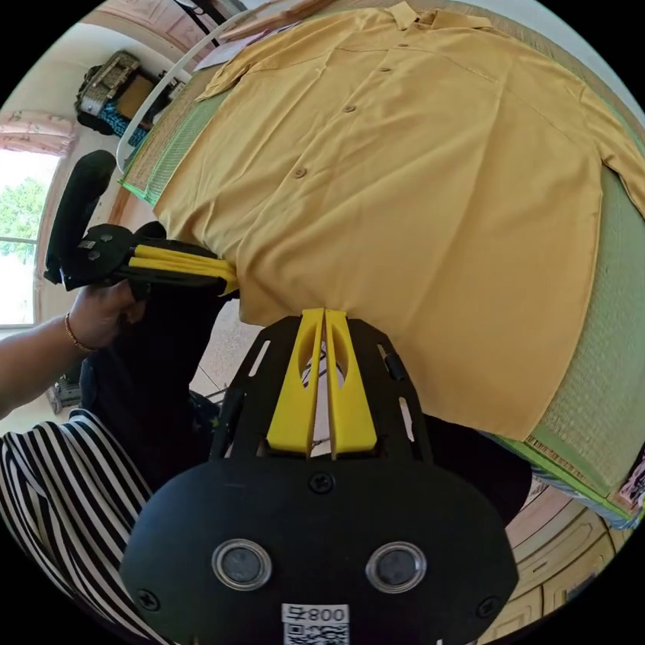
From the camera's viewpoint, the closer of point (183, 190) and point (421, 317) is point (421, 317).
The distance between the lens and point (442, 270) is 157 mm.
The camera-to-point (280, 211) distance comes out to 206 mm.
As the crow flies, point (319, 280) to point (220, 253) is 140 mm.
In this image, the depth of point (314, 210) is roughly 194 mm.
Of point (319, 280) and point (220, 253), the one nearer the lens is point (319, 280).
